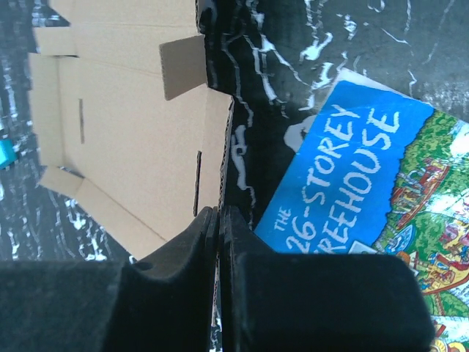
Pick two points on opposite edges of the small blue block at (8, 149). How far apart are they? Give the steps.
Physical span: about 3.7 cm
Opposite edges: (8, 139), (8, 165)
Span in pixels = 165 - 139 = 26 px
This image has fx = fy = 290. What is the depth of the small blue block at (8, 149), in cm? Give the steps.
Depth = focal length * physical span / span in pixels = 290 * 3.7 / 26 = 41.3 cm
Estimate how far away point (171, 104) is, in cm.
20.3
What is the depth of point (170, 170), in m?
0.22
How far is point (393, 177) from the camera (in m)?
0.16
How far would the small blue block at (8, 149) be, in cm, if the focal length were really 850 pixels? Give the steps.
Depth = focal length * physical span / span in pixels = 850 * 3.7 / 26 = 121.0 cm
